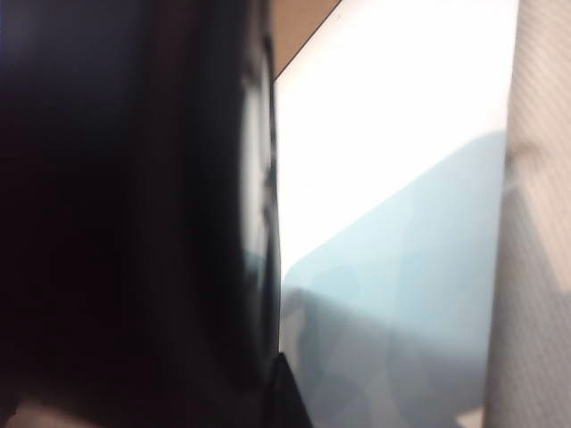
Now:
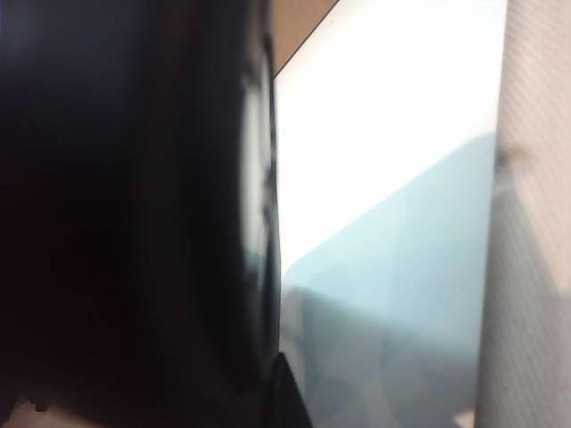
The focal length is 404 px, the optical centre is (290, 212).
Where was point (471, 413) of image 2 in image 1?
[479, 412]
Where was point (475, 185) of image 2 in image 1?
[483, 183]
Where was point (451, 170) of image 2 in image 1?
[458, 168]
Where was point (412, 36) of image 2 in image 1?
[419, 32]
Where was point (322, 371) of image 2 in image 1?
[325, 369]
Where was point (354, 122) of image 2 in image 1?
[360, 119]
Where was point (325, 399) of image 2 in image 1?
[328, 398]
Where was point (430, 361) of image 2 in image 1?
[436, 360]
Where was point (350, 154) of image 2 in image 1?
[355, 151]
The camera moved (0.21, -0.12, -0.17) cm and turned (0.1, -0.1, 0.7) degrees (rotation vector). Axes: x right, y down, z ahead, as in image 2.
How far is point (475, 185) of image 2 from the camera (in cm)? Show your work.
Match in image 1: (483, 183)
Lens distortion: small
With the camera's turn undone = (483, 183) rotated by (-0.1, 0.1, -0.7) degrees = (483, 181)
Shift in x = 483 - 475 = 8 px, too small to triangulate
Depth by eye ≈ 14.7 cm
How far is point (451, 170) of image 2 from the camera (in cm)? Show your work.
Match in image 1: (458, 168)
Lens distortion: small
With the camera's turn undone = (458, 168) rotated by (-0.1, 0.1, -0.7) degrees = (458, 167)
Shift in x = 458 - 451 = 7 px, too small to triangulate
Depth by eye ≈ 15.7 cm
